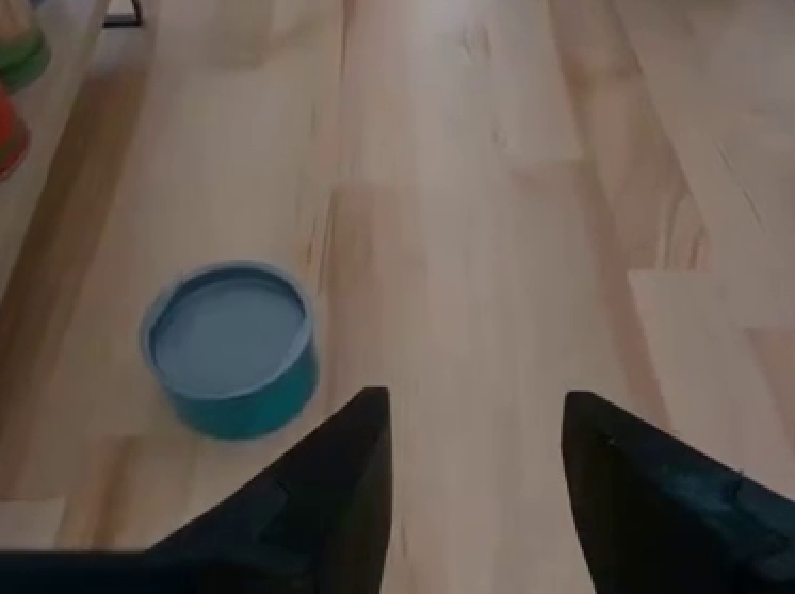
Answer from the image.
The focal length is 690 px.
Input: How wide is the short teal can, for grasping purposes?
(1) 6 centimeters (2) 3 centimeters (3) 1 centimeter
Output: 1
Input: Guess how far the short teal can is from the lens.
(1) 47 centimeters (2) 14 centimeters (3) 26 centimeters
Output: 3
